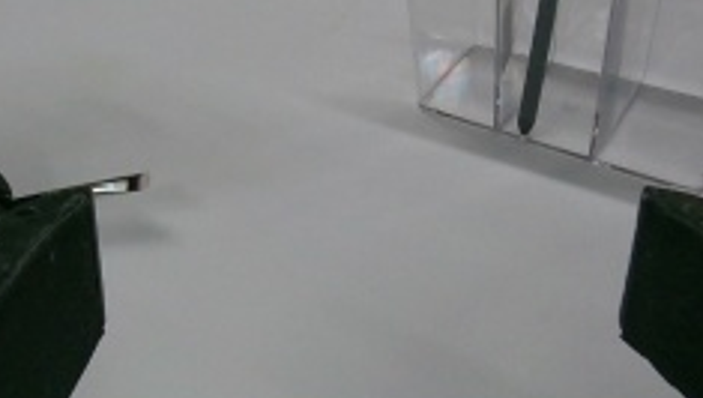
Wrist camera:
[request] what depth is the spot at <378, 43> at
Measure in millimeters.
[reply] approximately 356 mm
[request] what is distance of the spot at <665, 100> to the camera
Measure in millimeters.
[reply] approximately 233 mm
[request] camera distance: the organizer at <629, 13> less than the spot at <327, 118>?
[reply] yes
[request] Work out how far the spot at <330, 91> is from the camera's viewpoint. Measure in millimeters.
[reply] approximately 332 mm
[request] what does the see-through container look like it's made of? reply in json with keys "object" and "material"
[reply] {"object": "see-through container", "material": "clear plastic"}
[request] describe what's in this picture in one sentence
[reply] two dark gripper fingers reach in from the left and right over a plain light grey surface, with a clear divided container holding a thin dark stick at the top right and a small thin object with a shiny metallic part by the left finger.
